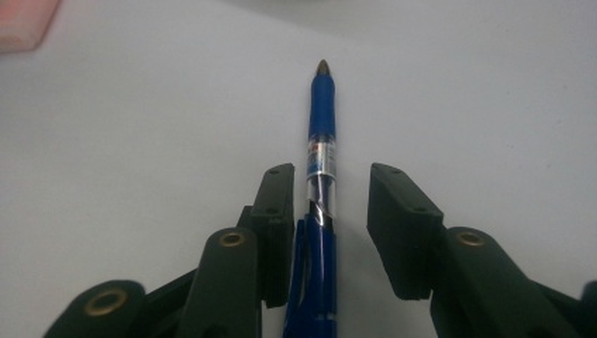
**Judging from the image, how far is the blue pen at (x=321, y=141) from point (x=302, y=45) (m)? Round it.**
0.09 metres

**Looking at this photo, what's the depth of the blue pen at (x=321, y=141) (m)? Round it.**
0.11 metres

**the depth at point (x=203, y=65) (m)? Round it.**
0.17 metres

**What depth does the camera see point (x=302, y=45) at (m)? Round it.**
0.18 metres

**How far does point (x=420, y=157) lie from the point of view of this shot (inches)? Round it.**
5 inches

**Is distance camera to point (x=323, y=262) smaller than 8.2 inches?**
yes

